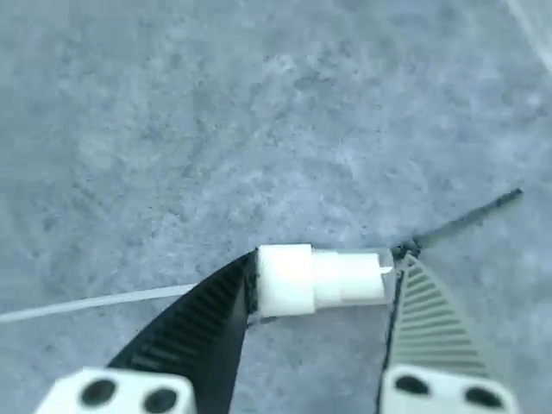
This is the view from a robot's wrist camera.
[request] Give me the range from the camera to the surface at 68,360.
[reply] around 18.0 cm
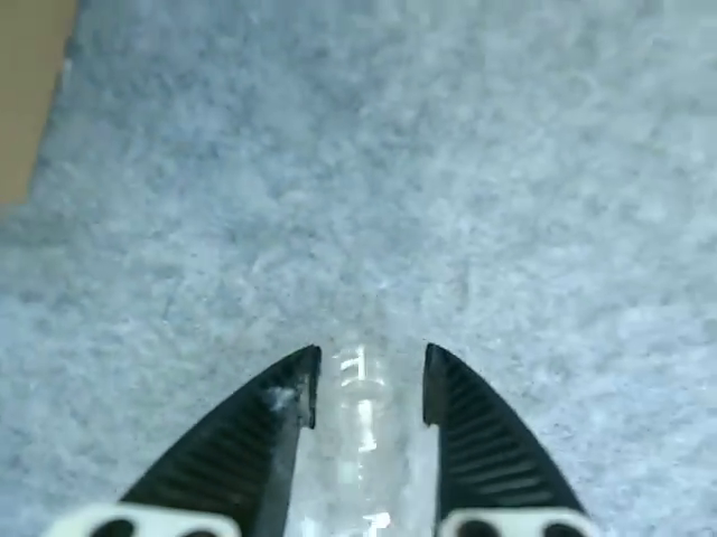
[request] Give me the range from the camera to the bottle @ 362,432.
[reply] around 15.6 cm
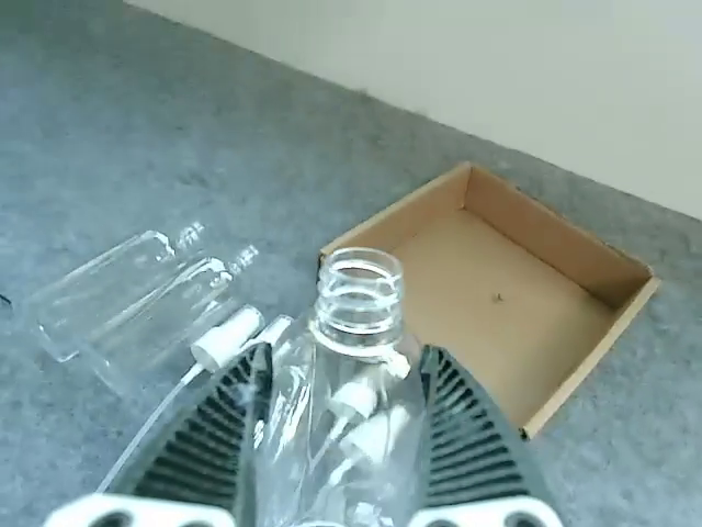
[request] Give me the range from the camera to the box @ 493,286.
[reply] around 34.5 cm
